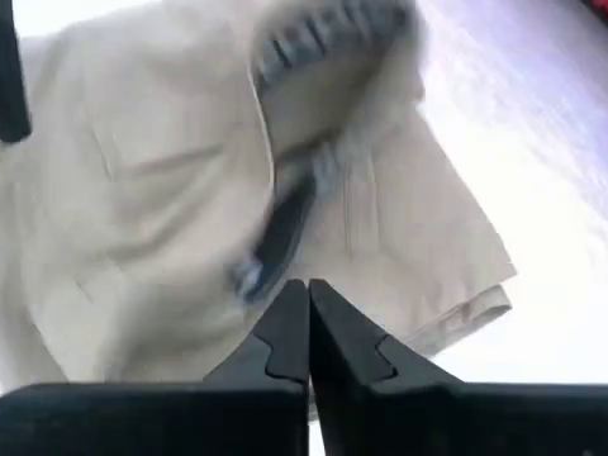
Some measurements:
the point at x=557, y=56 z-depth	0.35 m.
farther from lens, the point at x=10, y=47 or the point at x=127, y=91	The point at x=127, y=91.
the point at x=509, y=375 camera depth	0.25 m.
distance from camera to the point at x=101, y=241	0.22 m.
